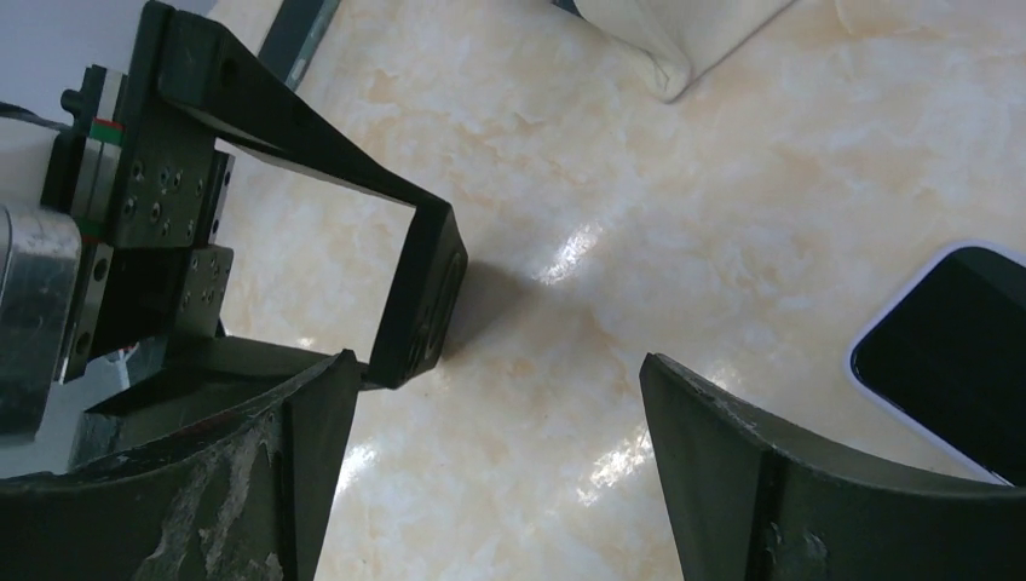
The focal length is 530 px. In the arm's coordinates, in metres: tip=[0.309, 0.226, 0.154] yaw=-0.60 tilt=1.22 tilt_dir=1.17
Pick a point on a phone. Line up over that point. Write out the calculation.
Phone: at (956, 364)
Spot straight below the gripper: (634, 405)
Gap right in the image ~ 0.131 m
Gap up in the image ~ 0.009 m
Image right, in the arm's axes = (cos(yaw), sin(yaw)) = (cos(-0.60), sin(-0.60)) = (0.825, -0.565)
Image up, in the arm's axes = (-sin(yaw), cos(yaw)) = (0.565, 0.825)
Move = gap right * image right + gap up * image up = 0.131 * (0.825, -0.565) + 0.009 * (0.565, 0.825) = (0.113, -0.067) m
New position = tip + move = (0.309, 0.226) + (0.113, -0.067) = (0.422, 0.159) m
Distance to move = sqrt(0.113**2 + (-0.067)**2) = 0.131 m
Lined up before the move (within 0.02 m)? 0.131 >= 0.02, so no
